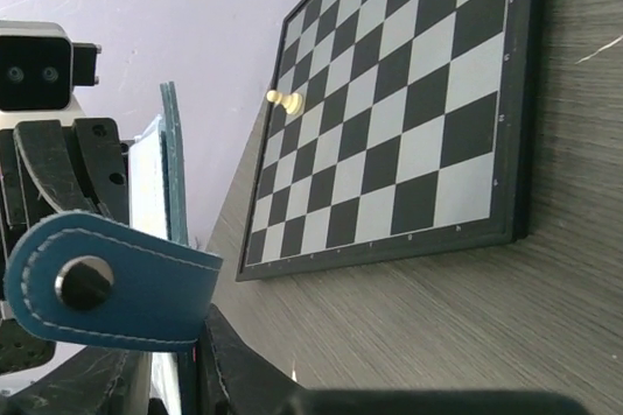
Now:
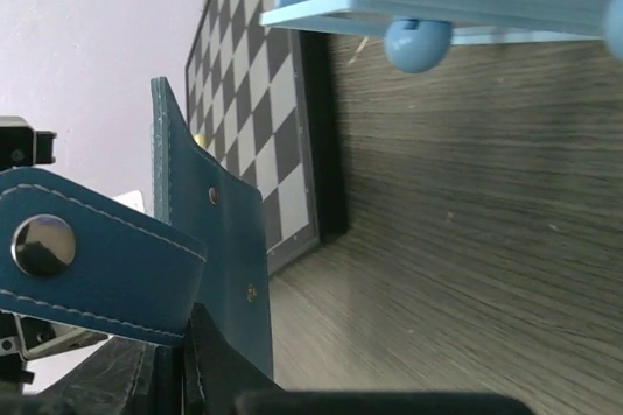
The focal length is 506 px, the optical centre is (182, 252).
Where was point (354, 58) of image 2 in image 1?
[589, 56]
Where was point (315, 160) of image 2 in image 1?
[518, 153]
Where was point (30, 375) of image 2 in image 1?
hidden
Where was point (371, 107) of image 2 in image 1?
[608, 114]
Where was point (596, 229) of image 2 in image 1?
out of view
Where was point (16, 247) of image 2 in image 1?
moved
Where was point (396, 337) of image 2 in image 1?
[583, 357]
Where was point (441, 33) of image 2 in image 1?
out of view
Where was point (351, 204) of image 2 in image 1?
[539, 209]
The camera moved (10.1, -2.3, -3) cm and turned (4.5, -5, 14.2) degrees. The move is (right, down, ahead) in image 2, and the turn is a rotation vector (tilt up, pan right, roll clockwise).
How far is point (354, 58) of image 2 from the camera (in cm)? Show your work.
In image 1: (589, 56)
Lens distortion: small
Corrected for the turn = (589, 56) rotated by (-4.5, 5, -14.2) degrees = (590, -14)
Parallax in x = 590 - 354 = 236 px
Pixels from centre = 590 - 182 = 408 px
Depth = (focal length * move right - pixels from centre * move ahead) / parallax = (506 * 10.1 - 408 * (-3)) / 236 = (5110.6 - (-1224)) / 236 = 6334.6 / 236 = 26.8 cm
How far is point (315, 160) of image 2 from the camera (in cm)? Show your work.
In image 1: (518, 153)
Lens distortion: small
Corrected for the turn = (518, 153) rotated by (-4.5, 5, -14.2) degrees = (546, 101)
Parallax in x = 546 - 315 = 231 px
Pixels from centre = 546 - 182 = 364 px
Depth = (focal length * move right - pixels from centre * move ahead) / parallax = (506 * 10.1 - 364 * (-3)) / 231 = (5110.6 - (-1092)) / 231 = 6202.6 / 231 = 26.9 cm
